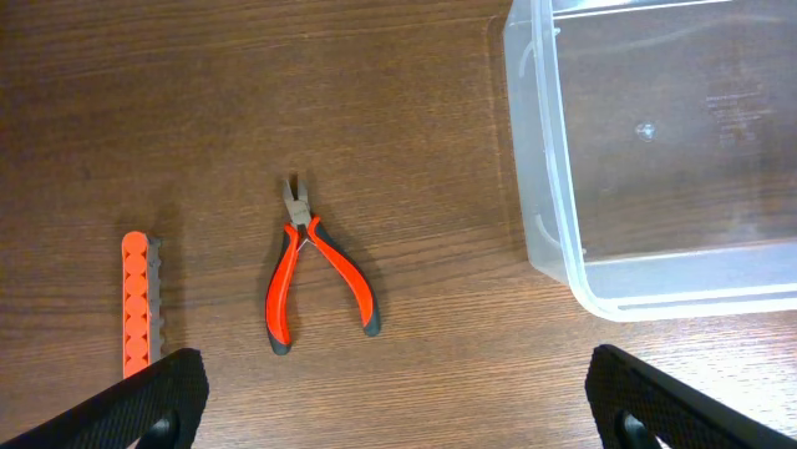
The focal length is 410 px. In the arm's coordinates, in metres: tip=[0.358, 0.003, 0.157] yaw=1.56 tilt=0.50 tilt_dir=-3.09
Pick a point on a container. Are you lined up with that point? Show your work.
Container: pixel (651, 80)
Spot straight below the gripper: (407, 288)
Offset right in the image ≈ 0.159 m
Offset up in the image ≈ 0.137 m
Image right, in the arm's axes = (cos(yaw), sin(yaw)) = (cos(1.56), sin(1.56)) = (0.011, 1.000)
Image up, in the arm's axes = (-sin(yaw), cos(yaw)) = (-1.000, 0.011)
Move = offset right × image right + offset up × image up = 0.159 × (0.011, 1.000) + 0.137 × (-1.000, 0.011) = (-0.135, 0.161) m
Target = tip + move = (0.358, 0.003) + (-0.135, 0.161) = (0.223, 0.164) m
Length of the move = √((-0.135)² + 0.161²) = 0.210 m
Lined up (within 0.02 m)? 0.210 ≥ 0.02, so no
